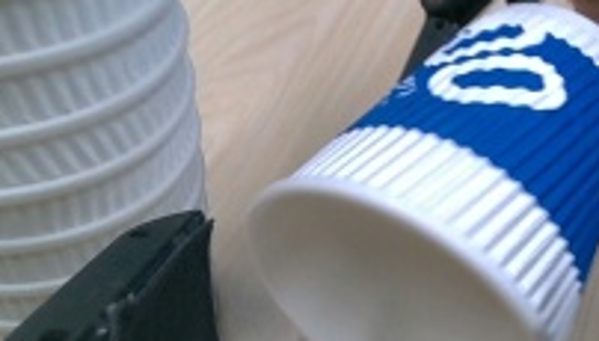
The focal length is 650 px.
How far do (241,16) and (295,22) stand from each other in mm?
30

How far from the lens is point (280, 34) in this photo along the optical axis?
1.213 ft

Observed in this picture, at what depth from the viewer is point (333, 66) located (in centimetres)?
34.8

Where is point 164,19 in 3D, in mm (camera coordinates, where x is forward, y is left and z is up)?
(146, 28, 32)

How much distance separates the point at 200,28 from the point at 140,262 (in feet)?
0.995

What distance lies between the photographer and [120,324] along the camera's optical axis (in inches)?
2.89

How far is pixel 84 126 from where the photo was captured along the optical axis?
13.6 cm

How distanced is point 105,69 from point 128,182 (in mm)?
29

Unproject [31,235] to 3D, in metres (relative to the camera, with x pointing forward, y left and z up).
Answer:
(0.148, 0.057, -0.014)

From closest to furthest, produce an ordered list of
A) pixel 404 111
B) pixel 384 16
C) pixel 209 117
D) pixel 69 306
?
pixel 69 306, pixel 404 111, pixel 209 117, pixel 384 16

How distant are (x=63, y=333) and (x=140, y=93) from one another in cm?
8.1

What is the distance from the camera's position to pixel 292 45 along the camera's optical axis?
36.1 centimetres

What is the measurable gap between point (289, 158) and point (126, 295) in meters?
0.215

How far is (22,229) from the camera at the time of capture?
0.147m

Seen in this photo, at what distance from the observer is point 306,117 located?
0.314 metres

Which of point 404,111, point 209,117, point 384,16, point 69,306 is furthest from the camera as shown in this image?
point 384,16

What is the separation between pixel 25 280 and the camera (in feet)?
0.518

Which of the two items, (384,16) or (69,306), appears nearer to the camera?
(69,306)

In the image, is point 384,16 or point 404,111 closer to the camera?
point 404,111

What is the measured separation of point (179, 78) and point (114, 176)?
2.8 centimetres

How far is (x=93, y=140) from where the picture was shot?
14.1cm

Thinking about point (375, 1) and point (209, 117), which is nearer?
point (209, 117)

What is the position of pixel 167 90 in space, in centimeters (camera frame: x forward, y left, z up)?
(15.5, 2.9, 1.8)
